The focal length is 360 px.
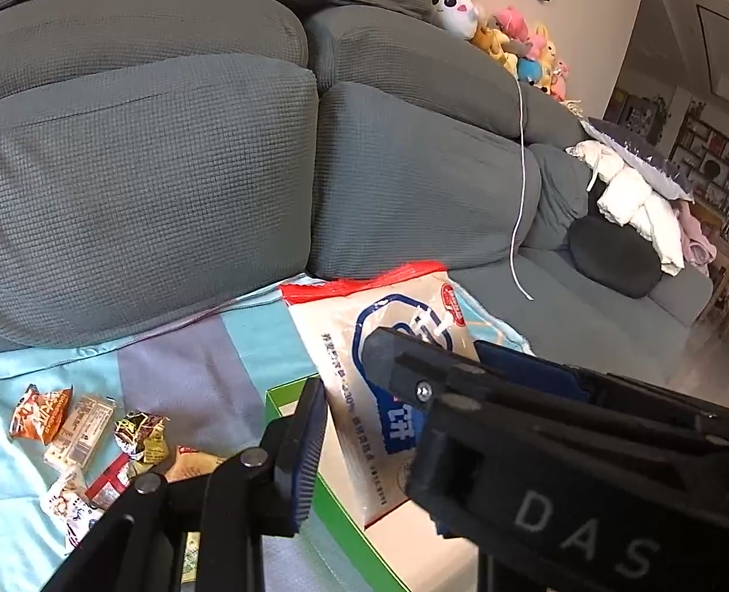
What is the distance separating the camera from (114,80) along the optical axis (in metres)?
0.31

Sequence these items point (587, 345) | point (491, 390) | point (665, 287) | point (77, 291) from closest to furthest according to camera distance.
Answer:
1. point (491, 390)
2. point (77, 291)
3. point (587, 345)
4. point (665, 287)

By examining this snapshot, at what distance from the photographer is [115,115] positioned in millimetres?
308

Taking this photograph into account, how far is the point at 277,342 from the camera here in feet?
1.57

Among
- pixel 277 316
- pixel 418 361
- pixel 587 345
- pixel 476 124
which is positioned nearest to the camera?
pixel 418 361

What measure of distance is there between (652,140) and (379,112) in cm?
436.8

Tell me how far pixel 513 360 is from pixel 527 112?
1049mm

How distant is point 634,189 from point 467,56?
0.82 m

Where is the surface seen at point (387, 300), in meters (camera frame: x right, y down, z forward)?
(0.009, 0.002, 0.131)

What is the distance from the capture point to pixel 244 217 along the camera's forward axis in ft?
1.49

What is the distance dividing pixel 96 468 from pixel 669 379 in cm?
113.1

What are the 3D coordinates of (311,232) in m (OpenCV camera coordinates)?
(-0.090, -0.107, 0.603)

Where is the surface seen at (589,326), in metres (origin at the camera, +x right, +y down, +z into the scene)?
(0.539, 0.072, 0.742)

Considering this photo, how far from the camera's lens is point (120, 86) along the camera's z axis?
12.15 inches

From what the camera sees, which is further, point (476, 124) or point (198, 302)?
point (476, 124)

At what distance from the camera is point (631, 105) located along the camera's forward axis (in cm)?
295.2

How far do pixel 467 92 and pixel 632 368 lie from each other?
75.9 centimetres

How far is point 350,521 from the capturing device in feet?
0.77

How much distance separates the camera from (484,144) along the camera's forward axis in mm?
714

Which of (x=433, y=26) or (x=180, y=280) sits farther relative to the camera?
(x=433, y=26)

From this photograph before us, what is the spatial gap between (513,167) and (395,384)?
849mm

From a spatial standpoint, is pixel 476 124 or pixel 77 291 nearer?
pixel 77 291

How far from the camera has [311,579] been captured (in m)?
0.24
